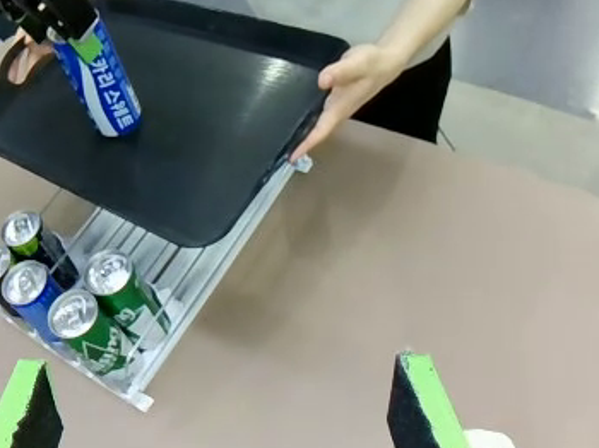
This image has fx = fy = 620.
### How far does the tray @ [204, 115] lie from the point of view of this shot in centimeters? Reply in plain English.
Looks like 61.5 cm.

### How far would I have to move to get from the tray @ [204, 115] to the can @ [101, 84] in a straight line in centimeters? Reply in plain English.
Straight line: 11.6 cm.

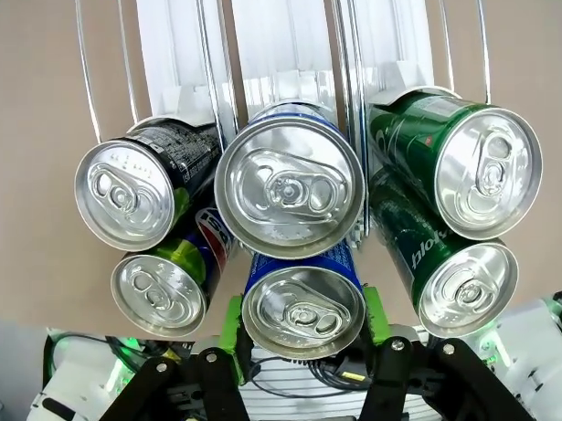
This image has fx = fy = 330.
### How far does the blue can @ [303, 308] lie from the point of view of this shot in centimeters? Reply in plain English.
Looks like 12.1 cm.

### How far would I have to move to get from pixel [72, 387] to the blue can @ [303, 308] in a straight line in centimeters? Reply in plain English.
Straight line: 54.2 cm.

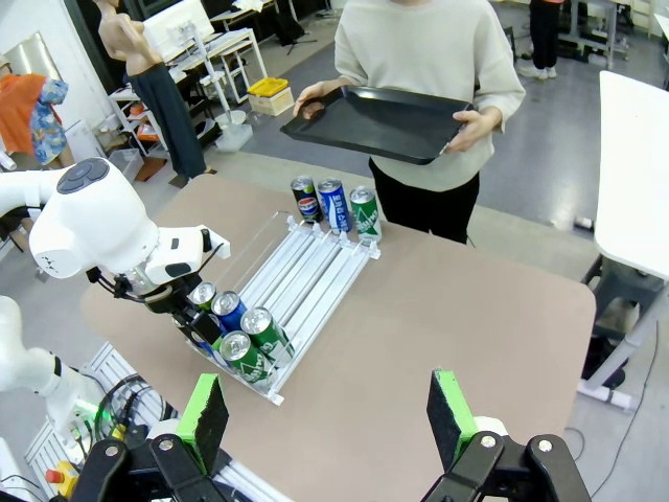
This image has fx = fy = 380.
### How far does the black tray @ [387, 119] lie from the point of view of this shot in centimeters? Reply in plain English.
Looks like 75.8 cm.

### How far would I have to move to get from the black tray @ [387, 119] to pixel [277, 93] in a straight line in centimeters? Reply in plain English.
Straight line: 271.0 cm.

